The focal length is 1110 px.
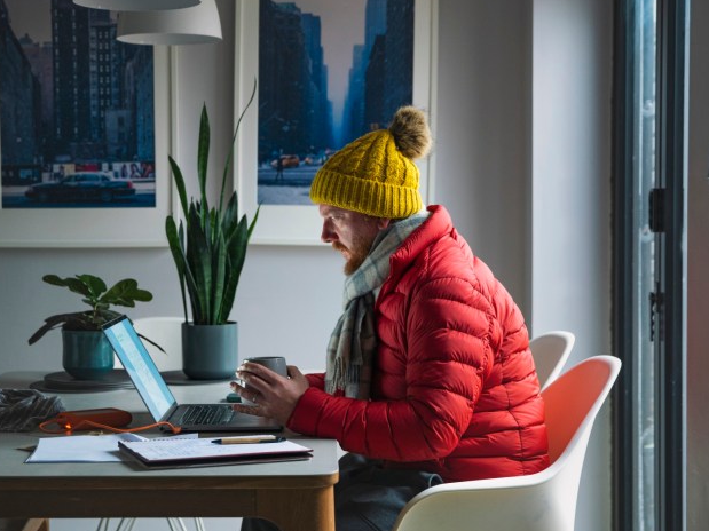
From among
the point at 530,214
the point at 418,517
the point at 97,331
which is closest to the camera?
the point at 418,517

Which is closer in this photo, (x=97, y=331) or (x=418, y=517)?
(x=418, y=517)

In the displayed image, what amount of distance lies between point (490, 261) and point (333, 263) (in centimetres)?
54

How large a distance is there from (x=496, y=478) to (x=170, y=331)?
4.61ft

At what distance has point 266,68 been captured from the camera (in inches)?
147

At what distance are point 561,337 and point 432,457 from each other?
0.85 metres

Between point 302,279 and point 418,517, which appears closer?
point 418,517

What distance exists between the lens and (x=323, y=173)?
2485mm

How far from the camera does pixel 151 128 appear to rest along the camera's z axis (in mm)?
3727

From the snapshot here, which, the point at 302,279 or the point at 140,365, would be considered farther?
the point at 302,279

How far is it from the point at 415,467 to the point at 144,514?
73cm

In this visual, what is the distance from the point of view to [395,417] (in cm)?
215

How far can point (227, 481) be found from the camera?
179 centimetres

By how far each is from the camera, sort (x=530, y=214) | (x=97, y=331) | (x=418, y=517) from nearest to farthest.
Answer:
(x=418, y=517) → (x=97, y=331) → (x=530, y=214)

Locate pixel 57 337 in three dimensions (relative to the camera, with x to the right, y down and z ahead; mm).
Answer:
(-1027, 248, 3790)

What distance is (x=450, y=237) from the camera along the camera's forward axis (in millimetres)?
2407

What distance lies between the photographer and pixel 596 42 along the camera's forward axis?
3573mm

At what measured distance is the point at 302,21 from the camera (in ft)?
12.3

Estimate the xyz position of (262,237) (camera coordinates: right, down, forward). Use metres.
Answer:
(-0.31, -0.10, 3.77)

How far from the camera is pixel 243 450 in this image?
1.90 metres

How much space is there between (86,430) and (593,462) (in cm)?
197

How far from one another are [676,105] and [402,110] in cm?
83

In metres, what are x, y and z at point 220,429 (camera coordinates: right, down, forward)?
(-0.26, 0.32, 2.14)
